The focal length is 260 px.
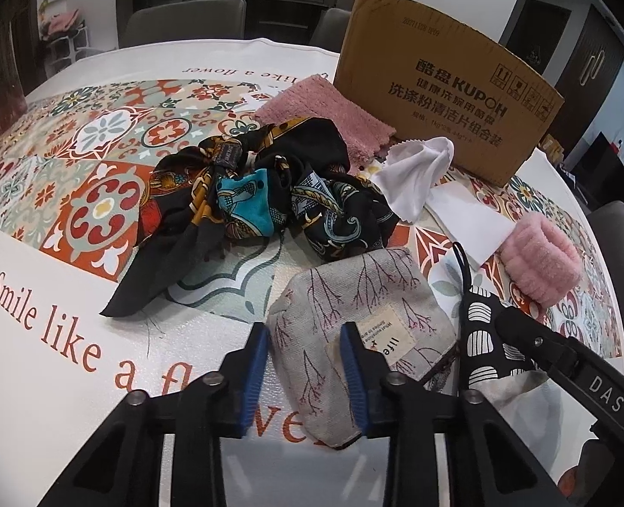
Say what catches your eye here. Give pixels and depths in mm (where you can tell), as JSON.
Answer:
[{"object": "cardboard box", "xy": [448, 100], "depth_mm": 197}, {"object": "pink towel", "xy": [328, 108], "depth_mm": 204}, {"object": "grey pouch", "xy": [363, 296], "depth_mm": 130}, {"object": "white cloth", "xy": [414, 172], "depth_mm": 182}, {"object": "round table", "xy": [49, 335]}, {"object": "crumpled patterned black scarf", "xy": [264, 186], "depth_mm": 140}]

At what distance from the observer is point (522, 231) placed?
0.551 feet

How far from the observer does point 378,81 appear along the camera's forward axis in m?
0.203

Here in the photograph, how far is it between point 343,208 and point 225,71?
0.326 meters

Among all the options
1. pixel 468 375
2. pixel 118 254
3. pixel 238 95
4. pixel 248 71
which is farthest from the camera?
pixel 248 71

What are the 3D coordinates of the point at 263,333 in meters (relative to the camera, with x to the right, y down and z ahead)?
(-0.022, 0.035, 0.112)

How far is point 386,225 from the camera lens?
0.510ft

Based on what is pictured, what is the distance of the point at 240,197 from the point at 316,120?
0.074 m

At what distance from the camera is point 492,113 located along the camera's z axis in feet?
0.619

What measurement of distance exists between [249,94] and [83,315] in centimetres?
28.0

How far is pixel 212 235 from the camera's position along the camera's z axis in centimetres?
12.9

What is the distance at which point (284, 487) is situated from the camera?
8.7cm

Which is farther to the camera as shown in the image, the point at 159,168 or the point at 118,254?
the point at 159,168

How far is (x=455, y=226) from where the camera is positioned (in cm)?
19.4

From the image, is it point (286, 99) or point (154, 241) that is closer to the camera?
point (154, 241)

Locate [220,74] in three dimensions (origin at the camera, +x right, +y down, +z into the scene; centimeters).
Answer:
(-12.7, -25.7, 29.7)

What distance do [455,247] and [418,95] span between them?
0.487 feet

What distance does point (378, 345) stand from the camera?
0.124m
